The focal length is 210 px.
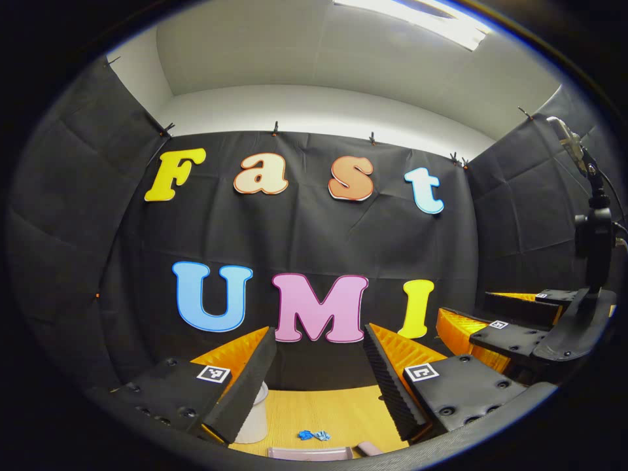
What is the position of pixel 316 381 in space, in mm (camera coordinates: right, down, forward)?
(9, 589, 572)

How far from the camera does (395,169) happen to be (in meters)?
0.767

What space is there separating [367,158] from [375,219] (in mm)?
293

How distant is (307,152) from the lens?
753 millimetres

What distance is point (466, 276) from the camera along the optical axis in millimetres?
700

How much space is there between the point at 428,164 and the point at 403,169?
0.154m

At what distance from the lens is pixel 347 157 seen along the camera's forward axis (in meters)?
0.762

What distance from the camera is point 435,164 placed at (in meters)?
0.797

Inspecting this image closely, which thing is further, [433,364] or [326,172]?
[326,172]

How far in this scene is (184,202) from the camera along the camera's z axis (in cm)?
67.5

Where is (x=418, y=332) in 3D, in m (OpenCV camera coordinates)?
(0.394, 0.415, 0.637)

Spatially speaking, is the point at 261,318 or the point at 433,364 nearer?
the point at 433,364

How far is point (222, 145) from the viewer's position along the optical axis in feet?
2.433

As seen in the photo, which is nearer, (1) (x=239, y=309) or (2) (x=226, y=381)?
(2) (x=226, y=381)

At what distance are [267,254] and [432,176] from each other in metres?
0.766

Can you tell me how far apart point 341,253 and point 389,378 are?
607mm

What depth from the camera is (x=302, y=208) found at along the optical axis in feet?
2.289
